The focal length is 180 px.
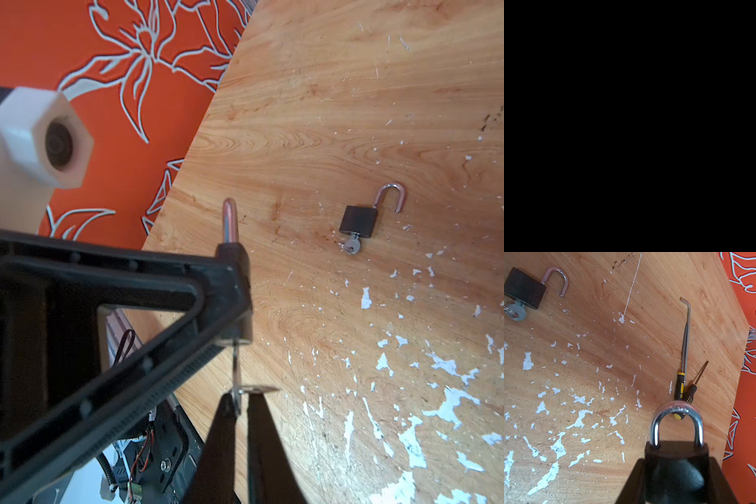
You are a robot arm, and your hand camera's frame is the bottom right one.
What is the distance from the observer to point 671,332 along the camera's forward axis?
1.234 ft

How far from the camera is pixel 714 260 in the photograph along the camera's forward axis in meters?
0.455

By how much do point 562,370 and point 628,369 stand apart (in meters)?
0.103

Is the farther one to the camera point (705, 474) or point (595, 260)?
point (595, 260)

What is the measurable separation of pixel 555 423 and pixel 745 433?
0.662 meters

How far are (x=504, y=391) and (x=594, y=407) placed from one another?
105 mm

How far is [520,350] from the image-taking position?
23.7cm

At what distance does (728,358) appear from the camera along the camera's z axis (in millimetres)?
553

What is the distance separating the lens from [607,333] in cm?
29.3

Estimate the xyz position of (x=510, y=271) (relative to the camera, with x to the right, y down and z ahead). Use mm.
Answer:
(-125, -109, 224)

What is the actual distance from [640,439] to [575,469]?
116 millimetres

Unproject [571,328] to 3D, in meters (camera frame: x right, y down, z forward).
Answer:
(-0.075, -0.064, 0.263)

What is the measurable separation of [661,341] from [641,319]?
6.3 cm

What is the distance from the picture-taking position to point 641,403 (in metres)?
0.345

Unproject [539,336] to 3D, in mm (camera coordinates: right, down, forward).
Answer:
(-104, -48, 246)

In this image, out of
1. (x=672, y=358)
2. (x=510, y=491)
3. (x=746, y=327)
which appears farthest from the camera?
(x=746, y=327)

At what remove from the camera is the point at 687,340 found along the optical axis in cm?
40.3

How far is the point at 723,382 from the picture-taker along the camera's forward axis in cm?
54.1

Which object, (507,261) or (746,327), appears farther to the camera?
(746,327)

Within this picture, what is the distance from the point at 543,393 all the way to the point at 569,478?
0.386 ft

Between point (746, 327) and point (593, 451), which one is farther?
point (746, 327)

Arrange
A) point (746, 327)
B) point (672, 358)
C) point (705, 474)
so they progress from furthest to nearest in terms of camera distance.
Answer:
point (746, 327) > point (672, 358) > point (705, 474)

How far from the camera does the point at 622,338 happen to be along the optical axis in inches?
12.16
